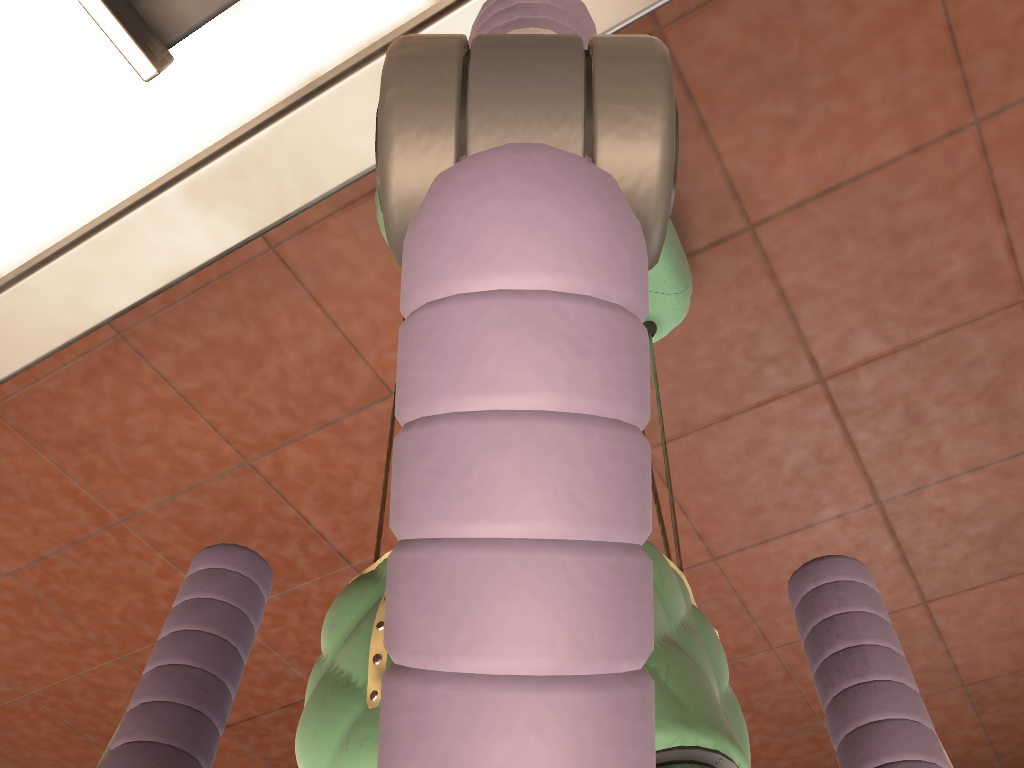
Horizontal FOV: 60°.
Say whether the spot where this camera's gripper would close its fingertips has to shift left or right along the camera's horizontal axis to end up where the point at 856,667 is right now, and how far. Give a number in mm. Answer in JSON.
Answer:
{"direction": "right", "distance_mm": 47}

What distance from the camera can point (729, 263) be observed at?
68.49 inches

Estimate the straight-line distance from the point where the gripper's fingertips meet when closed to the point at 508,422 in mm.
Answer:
92

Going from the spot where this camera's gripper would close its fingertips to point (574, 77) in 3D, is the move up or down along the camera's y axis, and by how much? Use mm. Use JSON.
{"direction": "up", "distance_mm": 24}

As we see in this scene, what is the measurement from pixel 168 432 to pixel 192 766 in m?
2.076

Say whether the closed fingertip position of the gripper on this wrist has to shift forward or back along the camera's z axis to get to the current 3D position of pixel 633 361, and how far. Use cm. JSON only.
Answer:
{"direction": "back", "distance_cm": 8.8}

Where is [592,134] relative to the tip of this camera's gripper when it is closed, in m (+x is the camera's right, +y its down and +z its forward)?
(0.002, -0.022, -0.086)

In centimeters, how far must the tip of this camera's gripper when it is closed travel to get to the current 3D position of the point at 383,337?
176.4

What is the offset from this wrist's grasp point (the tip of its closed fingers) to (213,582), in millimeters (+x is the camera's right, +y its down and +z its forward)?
(-50, 23, 6)

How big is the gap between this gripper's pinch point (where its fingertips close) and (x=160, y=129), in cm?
41.7

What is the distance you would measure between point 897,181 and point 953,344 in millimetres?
417

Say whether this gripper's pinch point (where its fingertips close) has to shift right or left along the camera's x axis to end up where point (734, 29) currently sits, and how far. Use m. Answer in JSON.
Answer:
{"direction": "right", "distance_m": 0.370}

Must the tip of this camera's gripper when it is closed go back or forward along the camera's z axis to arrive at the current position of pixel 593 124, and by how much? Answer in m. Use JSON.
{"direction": "back", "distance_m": 0.086}

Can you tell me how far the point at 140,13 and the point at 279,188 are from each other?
0.331ft

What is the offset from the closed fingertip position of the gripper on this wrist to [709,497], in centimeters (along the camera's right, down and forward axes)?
(47.4, 26.6, 199.1)

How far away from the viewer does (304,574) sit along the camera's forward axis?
2338 mm

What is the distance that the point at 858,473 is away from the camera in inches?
81.21

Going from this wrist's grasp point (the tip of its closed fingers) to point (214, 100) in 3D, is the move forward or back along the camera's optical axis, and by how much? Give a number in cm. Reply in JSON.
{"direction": "forward", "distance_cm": 33.1}

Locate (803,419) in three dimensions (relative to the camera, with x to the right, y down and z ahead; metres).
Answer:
(0.653, 0.079, 1.971)

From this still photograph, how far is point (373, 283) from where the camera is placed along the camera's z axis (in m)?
1.792
